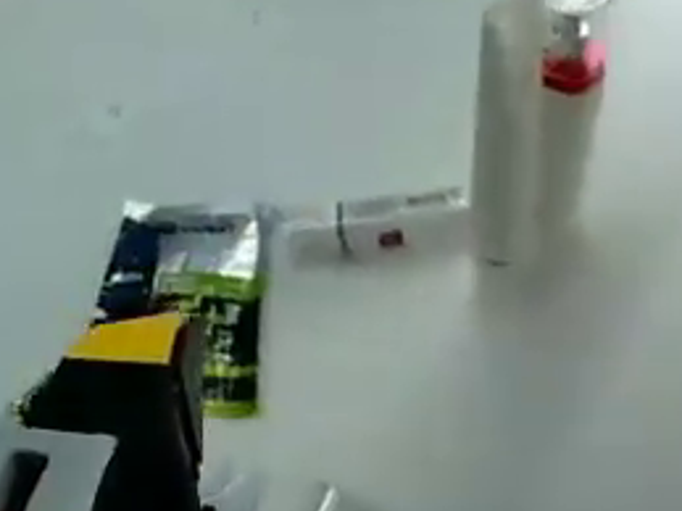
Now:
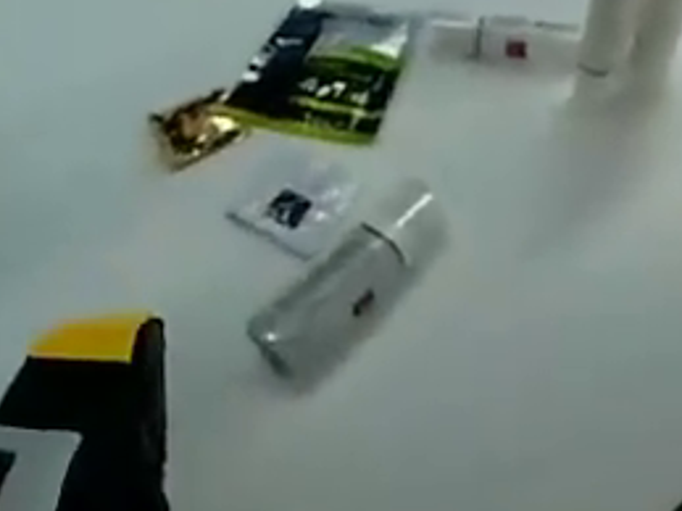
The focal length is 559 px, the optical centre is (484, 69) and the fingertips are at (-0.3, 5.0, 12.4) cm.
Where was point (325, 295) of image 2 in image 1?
out of view
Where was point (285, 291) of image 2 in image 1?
out of view
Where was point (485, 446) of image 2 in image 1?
out of view
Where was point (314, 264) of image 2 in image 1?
out of view
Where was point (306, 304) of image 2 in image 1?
out of view
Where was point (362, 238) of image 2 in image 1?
out of view
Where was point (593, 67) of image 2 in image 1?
[494, 257]
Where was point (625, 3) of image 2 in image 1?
[518, 180]
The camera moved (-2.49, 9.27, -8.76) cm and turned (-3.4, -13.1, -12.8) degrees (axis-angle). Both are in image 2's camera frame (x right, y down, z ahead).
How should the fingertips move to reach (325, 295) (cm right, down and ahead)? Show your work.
In image 1: out of view, so can't triangulate
Depth ≈ 23.5 cm
Right of the camera ≈ -7.3 cm
Down from the camera ≈ 10.4 cm
Offset = (right, down, depth) − fingertips = (-7.3, 10.4, 23.5) − (-0.3, 5.0, 12.4) = (-7.0, 5.4, 11.1) cm
Between the fingers? no
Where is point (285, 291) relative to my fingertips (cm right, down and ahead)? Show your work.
In image 1: out of view, so can't triangulate
Depth ≈ 23.7 cm
Right of the camera ≈ -9.4 cm
Down from the camera ≈ 10.4 cm
Offset = (right, down, depth) − fingertips = (-9.4, 10.4, 23.7) − (-0.3, 5.0, 12.4) = (-9.1, 5.4, 11.3) cm
Between the fingers? no
